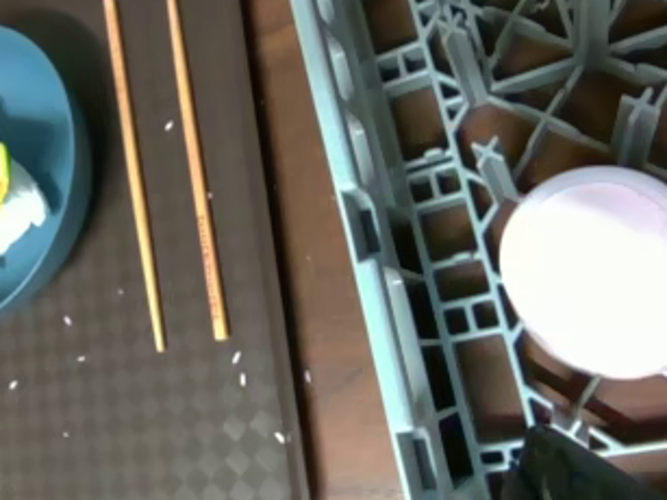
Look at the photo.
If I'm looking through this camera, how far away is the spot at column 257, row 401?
Along the camera's viewing axis, the spot at column 257, row 401 is 0.386 metres out.
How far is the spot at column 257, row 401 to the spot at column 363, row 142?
A straight line from the spot at column 257, row 401 to the spot at column 363, row 142 would be 0.158 metres long.
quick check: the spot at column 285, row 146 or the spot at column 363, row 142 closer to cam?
Looking at the spot at column 285, row 146 and the spot at column 363, row 142, what sits nearer the lens is the spot at column 363, row 142.
